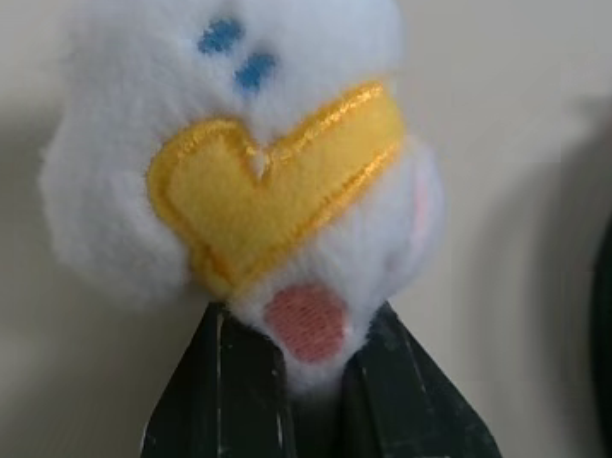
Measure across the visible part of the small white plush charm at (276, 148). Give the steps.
Real size ≈ 5.0 cm
Edges: (68, 36), (433, 234)
Size in pixels = sqrt((433 - 68)^2 + (234 - 36)^2) = 415 px
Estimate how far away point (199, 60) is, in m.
0.074
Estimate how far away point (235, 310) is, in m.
0.076
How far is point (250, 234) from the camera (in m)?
0.073
